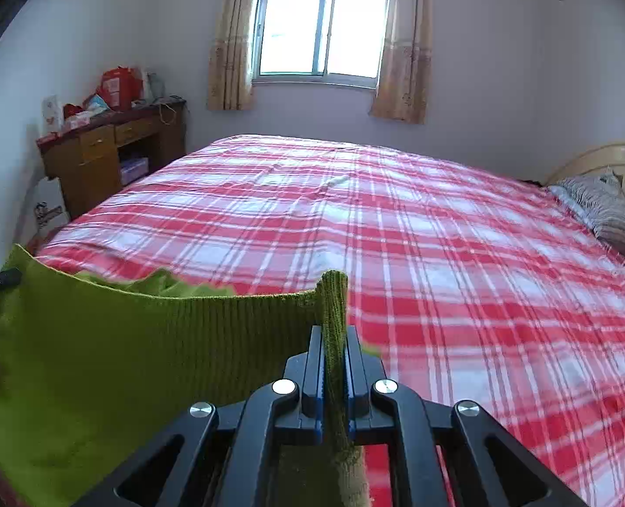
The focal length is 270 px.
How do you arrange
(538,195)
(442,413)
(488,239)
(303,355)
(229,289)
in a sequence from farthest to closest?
1. (538,195)
2. (488,239)
3. (229,289)
4. (303,355)
5. (442,413)

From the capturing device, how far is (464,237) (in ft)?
1.348

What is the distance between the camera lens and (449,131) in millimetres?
1547

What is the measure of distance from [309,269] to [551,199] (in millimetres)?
1166

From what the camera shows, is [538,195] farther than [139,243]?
Yes

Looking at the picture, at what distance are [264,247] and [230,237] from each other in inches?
2.28

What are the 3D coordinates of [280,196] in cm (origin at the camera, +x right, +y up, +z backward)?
(-6.1, 11.0, -50.6)

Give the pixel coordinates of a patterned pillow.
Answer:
(608,212)

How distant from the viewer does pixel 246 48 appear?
4.778 feet

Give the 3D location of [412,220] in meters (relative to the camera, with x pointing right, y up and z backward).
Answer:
(0.176, 0.059, -0.450)

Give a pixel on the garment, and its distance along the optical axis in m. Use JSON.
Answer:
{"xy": [108, 348], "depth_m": 0.139}

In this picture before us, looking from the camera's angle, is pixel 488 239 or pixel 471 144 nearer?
pixel 488 239

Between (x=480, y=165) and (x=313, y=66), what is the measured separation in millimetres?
1405

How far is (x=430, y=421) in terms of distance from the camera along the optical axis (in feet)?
0.185

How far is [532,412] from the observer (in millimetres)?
147

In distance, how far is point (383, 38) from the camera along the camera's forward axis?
4.339 ft

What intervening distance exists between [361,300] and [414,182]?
0.507 m

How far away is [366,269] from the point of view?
318mm

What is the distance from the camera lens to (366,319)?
250 mm
